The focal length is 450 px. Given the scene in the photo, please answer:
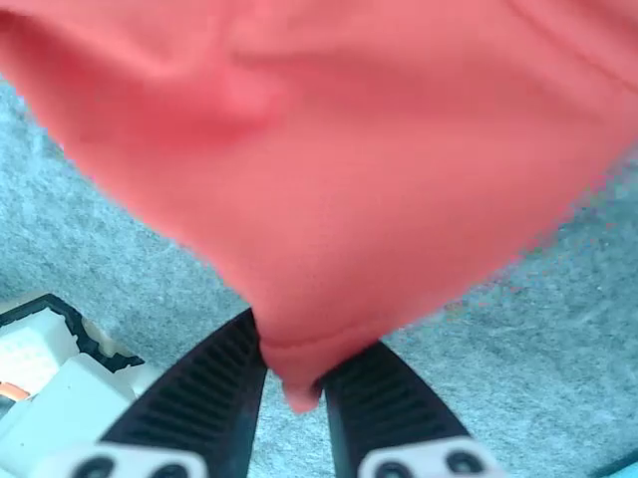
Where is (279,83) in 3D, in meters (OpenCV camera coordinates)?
(-0.012, -0.039, 0.111)

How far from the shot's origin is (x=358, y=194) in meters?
0.12

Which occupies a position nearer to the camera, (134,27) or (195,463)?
(195,463)

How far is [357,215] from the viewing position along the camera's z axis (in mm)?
117

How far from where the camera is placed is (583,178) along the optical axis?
4.49 inches

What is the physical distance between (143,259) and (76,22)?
0.10m

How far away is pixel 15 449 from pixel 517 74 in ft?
0.68

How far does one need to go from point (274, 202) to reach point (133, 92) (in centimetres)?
5.1

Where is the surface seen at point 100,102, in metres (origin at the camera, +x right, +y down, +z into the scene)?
(-0.066, -0.040, 0.130)

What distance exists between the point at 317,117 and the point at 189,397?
0.07 m

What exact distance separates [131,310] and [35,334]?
0.05 meters

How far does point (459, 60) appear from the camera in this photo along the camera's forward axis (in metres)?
0.10

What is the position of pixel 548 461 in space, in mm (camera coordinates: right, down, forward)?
(98, 98, 199)

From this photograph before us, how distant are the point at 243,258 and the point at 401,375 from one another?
0.06 metres

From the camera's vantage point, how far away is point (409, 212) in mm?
116

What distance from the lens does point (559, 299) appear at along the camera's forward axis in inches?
5.88

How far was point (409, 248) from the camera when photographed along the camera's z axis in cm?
12.2

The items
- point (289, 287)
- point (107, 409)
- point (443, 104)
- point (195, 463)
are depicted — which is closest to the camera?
point (195, 463)

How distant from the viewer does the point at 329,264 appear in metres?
0.12

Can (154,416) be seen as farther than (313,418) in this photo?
No

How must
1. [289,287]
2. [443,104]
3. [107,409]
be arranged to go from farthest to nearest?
[107,409] → [289,287] → [443,104]

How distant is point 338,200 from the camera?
4.57 inches
